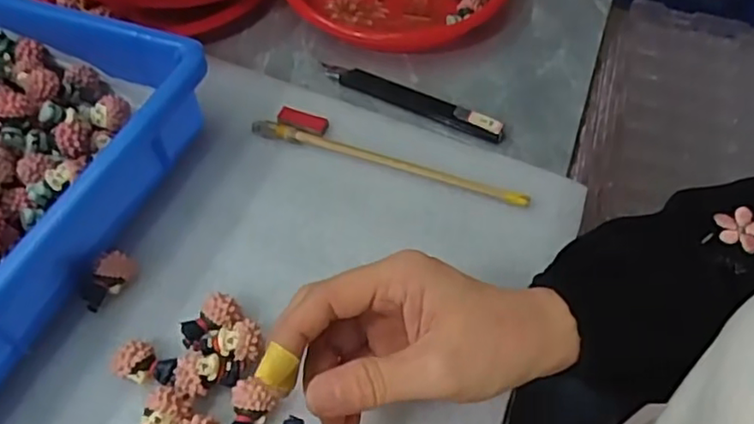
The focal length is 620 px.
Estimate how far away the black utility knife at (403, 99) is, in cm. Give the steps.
Edge pixels: (323, 67), (503, 135)
Actual span parallel to the image plane ≈ 13.3 cm
Span in the image = sqrt((503 - 323)^2 + (135 - 67)^2) = 192 px
Distance = focal length * actual span / span in the image = 620 * 13.3 / 192 = 42.9 cm
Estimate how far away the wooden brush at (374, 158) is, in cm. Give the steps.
Edge pixels: (252, 125), (530, 200)
Actual span parallel to the image plane ≈ 18.3 cm
Span in the image = sqrt((530 - 252)^2 + (200 - 125)^2) = 288 px
Distance = focal length * actual span / span in the image = 620 * 18.3 / 288 = 39.4 cm
